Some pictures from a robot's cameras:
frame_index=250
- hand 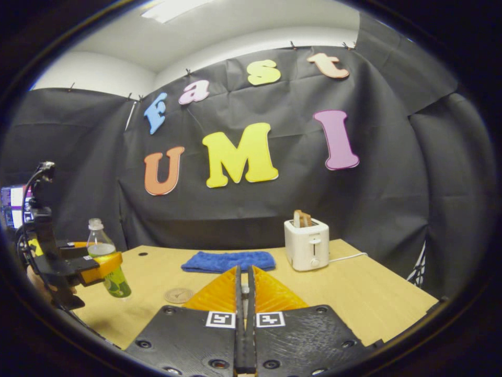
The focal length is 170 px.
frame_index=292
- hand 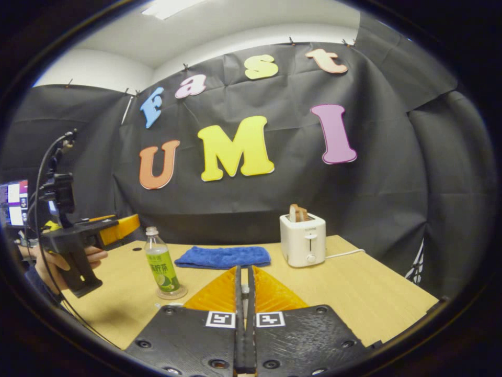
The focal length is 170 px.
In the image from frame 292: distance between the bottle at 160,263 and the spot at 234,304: 0.32 m
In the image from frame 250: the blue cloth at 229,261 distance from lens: 0.56 m
